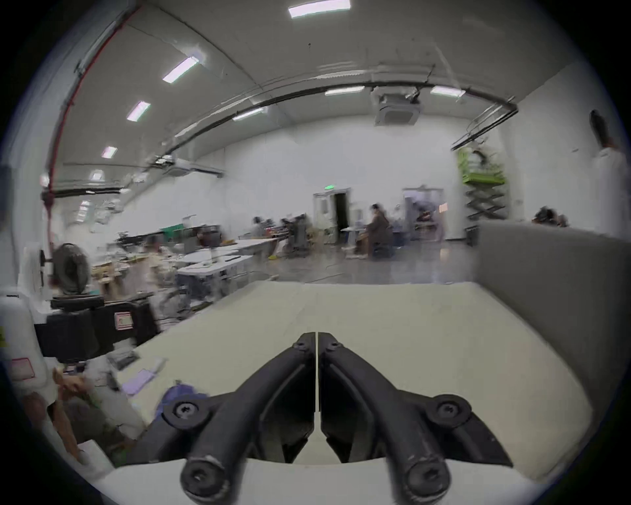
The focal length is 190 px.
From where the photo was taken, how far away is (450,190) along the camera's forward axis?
5760 mm

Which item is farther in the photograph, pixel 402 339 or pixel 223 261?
pixel 223 261

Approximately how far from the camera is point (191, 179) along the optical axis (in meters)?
8.808

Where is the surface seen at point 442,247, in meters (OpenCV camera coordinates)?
(4.188, -0.166, 5.256)

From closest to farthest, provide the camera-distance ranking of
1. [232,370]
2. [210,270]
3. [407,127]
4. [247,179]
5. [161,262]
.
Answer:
1. [232,370]
2. [210,270]
3. [161,262]
4. [407,127]
5. [247,179]

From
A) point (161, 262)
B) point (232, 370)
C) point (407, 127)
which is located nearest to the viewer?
point (232, 370)

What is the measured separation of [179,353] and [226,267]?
0.829m

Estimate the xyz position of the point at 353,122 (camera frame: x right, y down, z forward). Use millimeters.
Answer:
(1522, -5249, 6289)

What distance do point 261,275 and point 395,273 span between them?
8.497 feet

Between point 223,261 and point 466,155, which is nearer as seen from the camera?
point 223,261

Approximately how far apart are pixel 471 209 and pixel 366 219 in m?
4.275

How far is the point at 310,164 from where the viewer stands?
7076 mm

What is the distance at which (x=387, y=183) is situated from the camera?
21.176ft

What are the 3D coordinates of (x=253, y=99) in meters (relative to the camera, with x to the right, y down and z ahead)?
(-1.763, -4.352, 3.933)

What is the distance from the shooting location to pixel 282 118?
572.6 centimetres

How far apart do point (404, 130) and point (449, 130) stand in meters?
2.045

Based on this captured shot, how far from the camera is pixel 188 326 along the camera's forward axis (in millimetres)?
903

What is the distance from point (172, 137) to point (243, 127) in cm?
297.0

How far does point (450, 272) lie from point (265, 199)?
7.376m

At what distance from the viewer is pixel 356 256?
4558mm

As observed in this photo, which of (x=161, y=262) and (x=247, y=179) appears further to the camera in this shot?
(x=247, y=179)

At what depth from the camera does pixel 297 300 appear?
1246 millimetres

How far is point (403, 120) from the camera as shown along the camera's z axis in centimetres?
326.4
